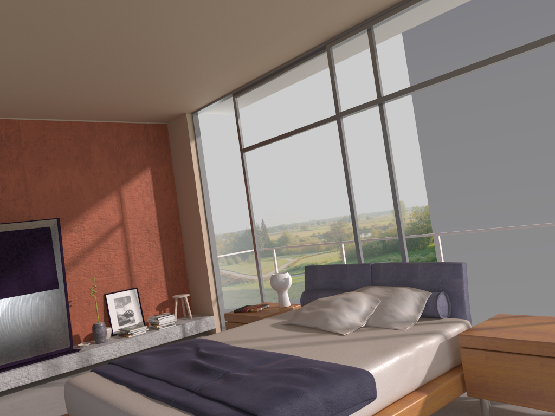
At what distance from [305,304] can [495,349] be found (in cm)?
192

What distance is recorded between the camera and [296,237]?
2367 cm

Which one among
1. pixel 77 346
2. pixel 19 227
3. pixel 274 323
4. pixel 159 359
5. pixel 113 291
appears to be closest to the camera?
pixel 159 359

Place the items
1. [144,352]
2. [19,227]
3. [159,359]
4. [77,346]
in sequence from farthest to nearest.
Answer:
[77,346] → [19,227] → [144,352] → [159,359]

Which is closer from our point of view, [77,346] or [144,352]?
[144,352]

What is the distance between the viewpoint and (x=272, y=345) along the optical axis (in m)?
3.36

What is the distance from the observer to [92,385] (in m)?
3.02

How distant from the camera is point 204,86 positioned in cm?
572

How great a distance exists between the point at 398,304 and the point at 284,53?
113 inches

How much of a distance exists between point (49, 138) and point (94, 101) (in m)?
0.96

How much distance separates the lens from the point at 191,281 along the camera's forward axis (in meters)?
7.11

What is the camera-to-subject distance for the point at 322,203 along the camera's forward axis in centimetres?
2376

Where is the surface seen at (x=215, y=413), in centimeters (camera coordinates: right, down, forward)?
(-28, 94, 220)

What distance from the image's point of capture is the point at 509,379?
2.78 metres

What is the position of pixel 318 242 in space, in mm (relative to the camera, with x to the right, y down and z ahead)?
(2043, 1696, 23680)

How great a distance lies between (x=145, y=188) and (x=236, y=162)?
55.7 ft

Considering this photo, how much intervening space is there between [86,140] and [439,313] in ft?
16.6

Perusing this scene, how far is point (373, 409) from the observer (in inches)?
101

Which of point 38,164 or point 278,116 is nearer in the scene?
point 38,164

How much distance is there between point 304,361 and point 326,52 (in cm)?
330

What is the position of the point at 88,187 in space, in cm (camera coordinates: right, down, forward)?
(-251, -27, 638)

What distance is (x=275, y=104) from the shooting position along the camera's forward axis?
23.9 meters

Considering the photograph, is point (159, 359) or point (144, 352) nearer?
point (159, 359)
